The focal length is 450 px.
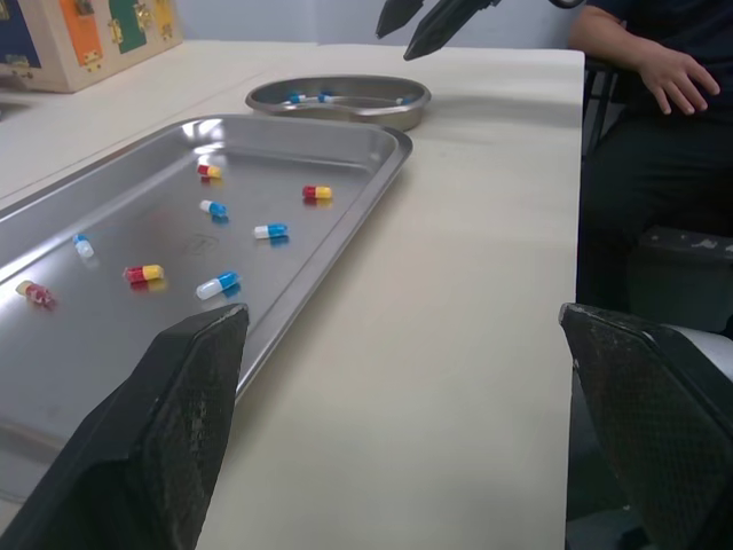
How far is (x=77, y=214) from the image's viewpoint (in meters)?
0.29

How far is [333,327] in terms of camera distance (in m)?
0.21

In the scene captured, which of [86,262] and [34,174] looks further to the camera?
[34,174]

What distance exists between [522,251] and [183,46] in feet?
2.56

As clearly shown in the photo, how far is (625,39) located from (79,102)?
927mm

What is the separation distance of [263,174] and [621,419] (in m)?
0.31

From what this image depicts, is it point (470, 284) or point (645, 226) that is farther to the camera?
point (645, 226)

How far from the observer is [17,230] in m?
0.26

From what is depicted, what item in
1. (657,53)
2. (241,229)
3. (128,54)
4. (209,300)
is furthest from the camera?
(657,53)

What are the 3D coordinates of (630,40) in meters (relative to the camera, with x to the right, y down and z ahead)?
(0.496, -0.446, 0.847)

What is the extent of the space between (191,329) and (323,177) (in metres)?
0.27

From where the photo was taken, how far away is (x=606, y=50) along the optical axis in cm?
86.7

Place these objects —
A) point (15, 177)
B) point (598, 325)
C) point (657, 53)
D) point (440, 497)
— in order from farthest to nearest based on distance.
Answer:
point (657, 53) → point (15, 177) → point (440, 497) → point (598, 325)

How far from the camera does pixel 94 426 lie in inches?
2.30

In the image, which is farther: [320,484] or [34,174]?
[34,174]

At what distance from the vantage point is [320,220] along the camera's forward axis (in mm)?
285

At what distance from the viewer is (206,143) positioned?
0.38m

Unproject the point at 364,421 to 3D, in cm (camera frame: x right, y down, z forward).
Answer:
(-0.2, 5.5, 16.8)

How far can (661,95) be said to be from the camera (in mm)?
843

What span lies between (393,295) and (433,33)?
9.33 inches

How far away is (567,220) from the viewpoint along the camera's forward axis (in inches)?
10.65

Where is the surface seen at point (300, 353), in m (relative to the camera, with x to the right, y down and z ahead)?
(-0.030, 0.034, 0.197)

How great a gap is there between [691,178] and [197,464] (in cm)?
101.0
